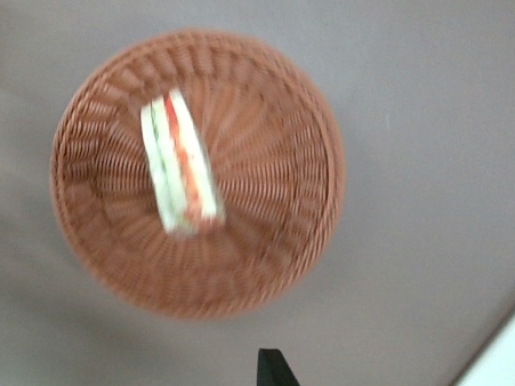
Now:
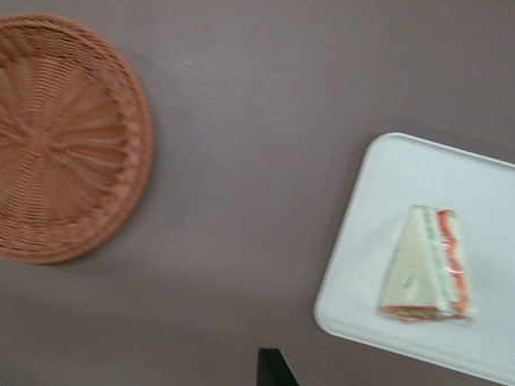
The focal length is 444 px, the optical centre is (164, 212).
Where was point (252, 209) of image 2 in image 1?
[407, 294]
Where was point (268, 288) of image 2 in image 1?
[398, 373]
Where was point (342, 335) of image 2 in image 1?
out of view
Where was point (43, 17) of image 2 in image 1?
[247, 43]
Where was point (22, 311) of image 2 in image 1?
[126, 344]
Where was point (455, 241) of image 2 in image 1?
out of view
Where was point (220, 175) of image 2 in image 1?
[384, 252]
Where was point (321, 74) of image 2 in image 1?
out of view
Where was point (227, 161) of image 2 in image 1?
[396, 239]
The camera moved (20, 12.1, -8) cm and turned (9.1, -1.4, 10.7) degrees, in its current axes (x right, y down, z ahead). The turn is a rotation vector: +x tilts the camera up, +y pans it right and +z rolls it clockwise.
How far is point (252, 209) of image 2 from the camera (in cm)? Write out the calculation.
In image 1: (407, 294)
Lens distortion: small
Corrected for the turn = (407, 294) rotated by (-9.1, 1.4, -10.7) degrees = (449, 320)
Shift in x = 449 - 252 = 197 px
Pixels from centre = 449 - 164 = 285 px
Depth = (focal length * move right - pixels from centre * move ahead) / shift = (444 * 20 - 285 * (-8)) / 197 = (8880 - (-2280)) / 197 = 11160 / 197 = 56.6 cm
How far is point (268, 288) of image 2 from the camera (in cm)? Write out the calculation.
In image 1: (398, 373)
Lens distortion: small
Corrected for the turn = (398, 373) rotated by (-9.1, 1.4, -10.7) degrees = (463, 408)
Shift in x = 463 - 268 = 195 px
Pixels from centre = 463 - 164 = 299 px
Depth = (focal length * move right - pixels from centre * move ahead) / shift = (444 * 20 - 299 * (-8)) / 195 = (8880 - (-2392)) / 195 = 11272 / 195 = 57.8 cm
